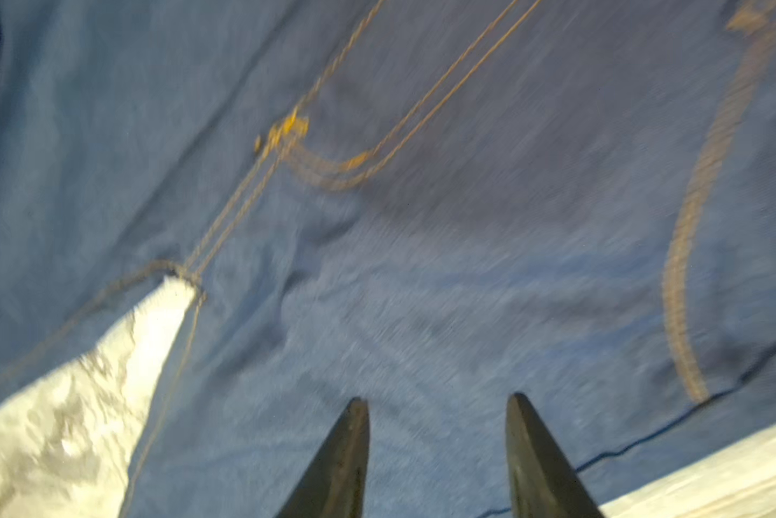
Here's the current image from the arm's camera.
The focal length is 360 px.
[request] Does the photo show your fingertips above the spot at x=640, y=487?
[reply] yes
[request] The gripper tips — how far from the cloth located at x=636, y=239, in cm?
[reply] 10.4
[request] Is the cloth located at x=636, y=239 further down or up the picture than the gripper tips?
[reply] up
